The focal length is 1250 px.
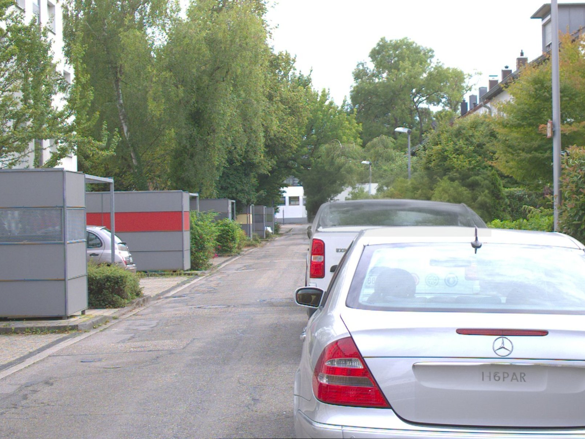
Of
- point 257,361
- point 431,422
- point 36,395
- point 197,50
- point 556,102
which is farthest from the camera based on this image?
point 197,50

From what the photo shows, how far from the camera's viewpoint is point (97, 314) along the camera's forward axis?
66.8 feet

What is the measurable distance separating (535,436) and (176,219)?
30.2 metres

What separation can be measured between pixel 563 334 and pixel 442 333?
0.54 m

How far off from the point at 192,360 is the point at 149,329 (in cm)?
468

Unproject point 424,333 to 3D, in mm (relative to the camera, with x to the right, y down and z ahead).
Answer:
(561, 480, 5303)

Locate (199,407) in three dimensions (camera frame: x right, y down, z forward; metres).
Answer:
(-0.76, 1.53, 10.26)

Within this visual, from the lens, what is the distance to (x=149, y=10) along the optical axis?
49465mm

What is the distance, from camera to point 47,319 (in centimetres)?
1940

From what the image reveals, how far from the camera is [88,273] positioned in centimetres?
1977

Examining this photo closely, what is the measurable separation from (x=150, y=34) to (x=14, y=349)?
32662 mm

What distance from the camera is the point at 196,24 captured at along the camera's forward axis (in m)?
47.7

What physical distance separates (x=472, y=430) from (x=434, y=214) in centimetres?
792

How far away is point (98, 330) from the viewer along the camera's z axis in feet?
58.9

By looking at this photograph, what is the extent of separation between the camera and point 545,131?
62.7ft

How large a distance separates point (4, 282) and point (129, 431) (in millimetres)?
10351

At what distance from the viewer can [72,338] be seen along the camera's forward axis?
55.3 feet

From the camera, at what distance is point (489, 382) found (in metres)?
5.24

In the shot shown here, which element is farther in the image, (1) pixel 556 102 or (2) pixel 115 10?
(2) pixel 115 10

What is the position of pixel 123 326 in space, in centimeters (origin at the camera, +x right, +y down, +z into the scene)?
(-255, 159, 1890)

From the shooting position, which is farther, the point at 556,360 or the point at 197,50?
the point at 197,50

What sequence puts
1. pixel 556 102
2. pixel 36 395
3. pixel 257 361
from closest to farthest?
pixel 36 395
pixel 257 361
pixel 556 102

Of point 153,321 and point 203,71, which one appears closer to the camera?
point 153,321
